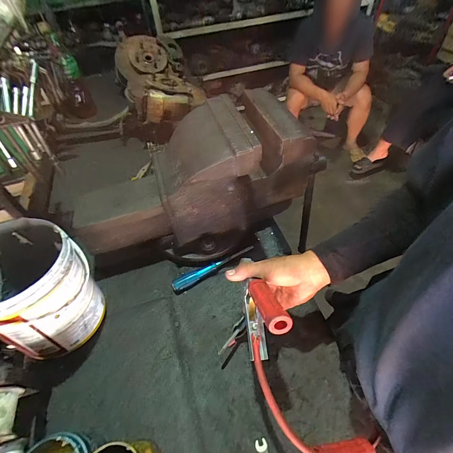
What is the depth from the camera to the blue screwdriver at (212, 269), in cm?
59.0
